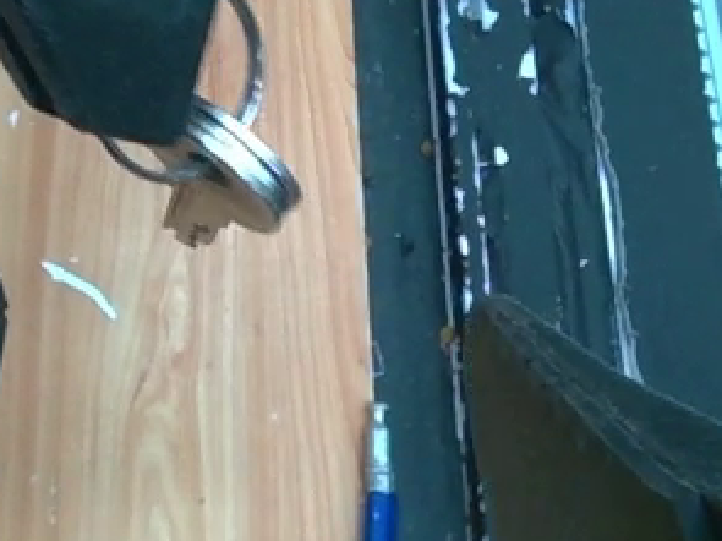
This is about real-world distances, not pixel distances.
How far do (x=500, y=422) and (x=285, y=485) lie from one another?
0.275 meters

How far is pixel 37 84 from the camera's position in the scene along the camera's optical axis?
9.8 cm

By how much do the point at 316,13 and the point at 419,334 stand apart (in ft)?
0.456

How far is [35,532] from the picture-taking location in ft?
1.204

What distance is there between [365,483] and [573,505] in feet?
0.999

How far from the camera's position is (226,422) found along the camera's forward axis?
39.2 cm

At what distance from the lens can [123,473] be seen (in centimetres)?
37.9

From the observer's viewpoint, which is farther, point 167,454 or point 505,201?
point 505,201

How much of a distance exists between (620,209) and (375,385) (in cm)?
12.6

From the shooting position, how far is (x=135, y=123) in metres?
0.100

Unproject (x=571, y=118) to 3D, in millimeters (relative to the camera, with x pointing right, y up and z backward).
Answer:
(87, 65, -456)

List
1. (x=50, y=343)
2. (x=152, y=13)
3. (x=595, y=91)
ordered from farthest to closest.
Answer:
(x=595, y=91)
(x=50, y=343)
(x=152, y=13)

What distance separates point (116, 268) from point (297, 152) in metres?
0.086

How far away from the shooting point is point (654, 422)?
0.103 meters

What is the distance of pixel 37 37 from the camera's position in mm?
91

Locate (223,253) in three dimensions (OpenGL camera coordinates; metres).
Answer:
(-0.054, 0.007, -0.405)

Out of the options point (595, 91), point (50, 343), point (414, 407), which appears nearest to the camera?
point (50, 343)

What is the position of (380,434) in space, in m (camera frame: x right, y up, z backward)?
(0.005, -0.059, -0.398)

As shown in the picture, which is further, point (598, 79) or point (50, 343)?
point (598, 79)

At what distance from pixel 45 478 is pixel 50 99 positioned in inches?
11.78

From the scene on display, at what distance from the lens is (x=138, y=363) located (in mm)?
388

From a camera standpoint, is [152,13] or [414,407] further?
[414,407]

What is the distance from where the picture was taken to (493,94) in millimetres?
450
